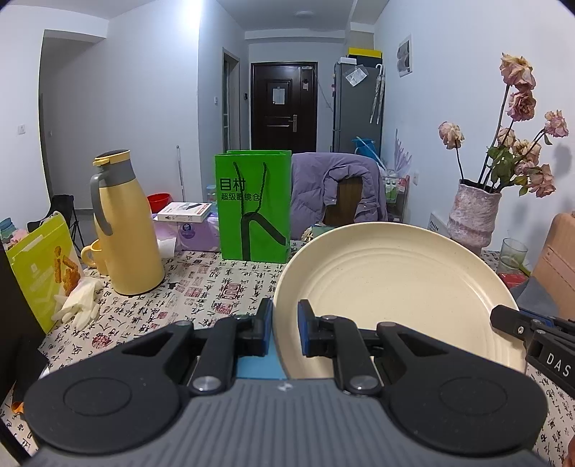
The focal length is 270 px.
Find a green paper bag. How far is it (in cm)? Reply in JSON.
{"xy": [253, 206], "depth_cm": 65.0}
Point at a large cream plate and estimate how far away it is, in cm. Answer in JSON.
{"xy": [391, 291], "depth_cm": 20.4}
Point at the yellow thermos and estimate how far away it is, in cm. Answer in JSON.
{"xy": [124, 223], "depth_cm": 48.8}
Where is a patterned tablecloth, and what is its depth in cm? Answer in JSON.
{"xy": [201, 287], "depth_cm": 59.7}
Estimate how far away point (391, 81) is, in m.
2.337
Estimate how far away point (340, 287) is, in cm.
20.2
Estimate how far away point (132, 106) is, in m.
2.531
